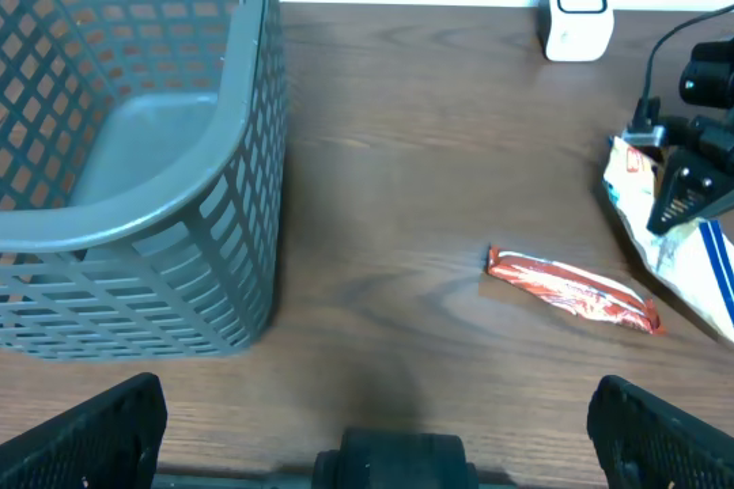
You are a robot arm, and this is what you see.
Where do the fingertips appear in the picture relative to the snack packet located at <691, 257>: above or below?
below
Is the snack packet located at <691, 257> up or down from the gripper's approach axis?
down
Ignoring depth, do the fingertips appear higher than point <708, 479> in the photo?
yes
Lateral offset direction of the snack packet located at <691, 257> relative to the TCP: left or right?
right
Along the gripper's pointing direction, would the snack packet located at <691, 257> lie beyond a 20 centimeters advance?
yes
